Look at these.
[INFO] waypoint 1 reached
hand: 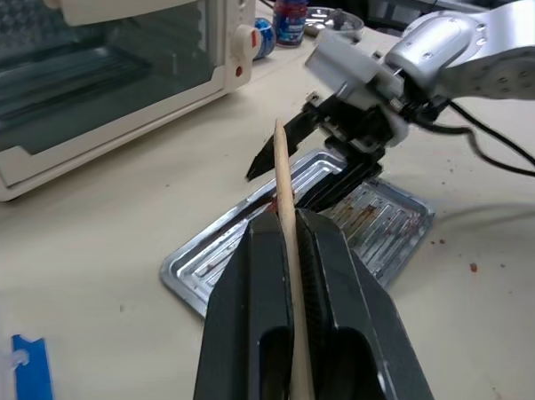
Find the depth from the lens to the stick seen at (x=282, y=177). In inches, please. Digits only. 4.5
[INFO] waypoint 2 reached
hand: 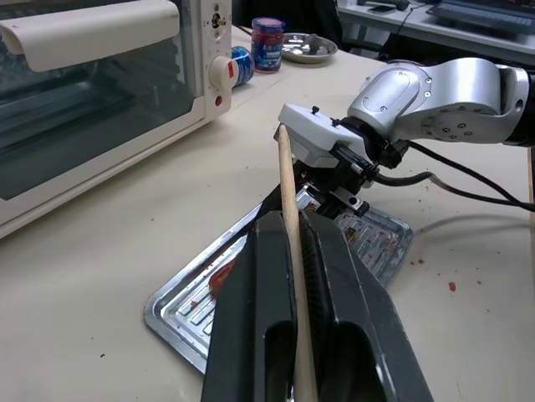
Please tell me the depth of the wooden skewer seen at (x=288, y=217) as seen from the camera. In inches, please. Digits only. 3.8
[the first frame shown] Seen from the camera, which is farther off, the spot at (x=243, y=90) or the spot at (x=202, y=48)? spot at (x=243, y=90)
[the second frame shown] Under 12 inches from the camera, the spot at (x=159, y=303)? yes
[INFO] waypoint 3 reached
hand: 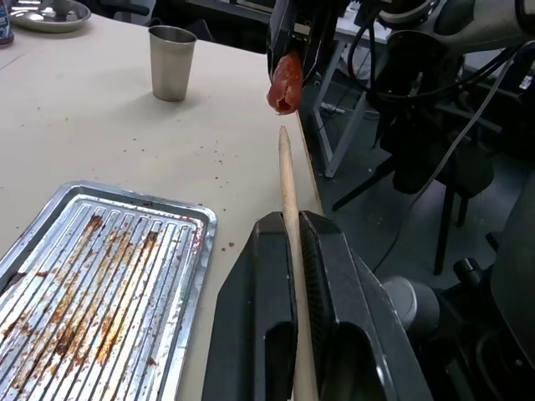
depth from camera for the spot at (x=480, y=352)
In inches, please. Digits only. 13.0
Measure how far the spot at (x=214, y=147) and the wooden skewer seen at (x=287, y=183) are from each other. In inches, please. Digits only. 12.1
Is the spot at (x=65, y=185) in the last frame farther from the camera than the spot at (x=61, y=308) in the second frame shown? yes
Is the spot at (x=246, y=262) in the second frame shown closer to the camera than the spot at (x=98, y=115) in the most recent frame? yes
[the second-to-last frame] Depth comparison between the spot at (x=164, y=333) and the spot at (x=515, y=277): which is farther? spot at (x=515, y=277)
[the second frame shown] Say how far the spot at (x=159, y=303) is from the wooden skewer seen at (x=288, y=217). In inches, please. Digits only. 6.9
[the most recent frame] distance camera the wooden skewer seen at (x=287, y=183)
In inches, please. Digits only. 4.4
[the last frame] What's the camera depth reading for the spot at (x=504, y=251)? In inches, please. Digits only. 11.5
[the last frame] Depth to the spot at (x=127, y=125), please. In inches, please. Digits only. 15.6
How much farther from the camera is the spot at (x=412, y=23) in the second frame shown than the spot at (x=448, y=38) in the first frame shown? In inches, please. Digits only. 36.7
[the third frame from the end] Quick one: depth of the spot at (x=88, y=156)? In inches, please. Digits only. 12.1
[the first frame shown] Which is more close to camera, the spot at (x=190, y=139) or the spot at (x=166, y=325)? spot at (x=166, y=325)
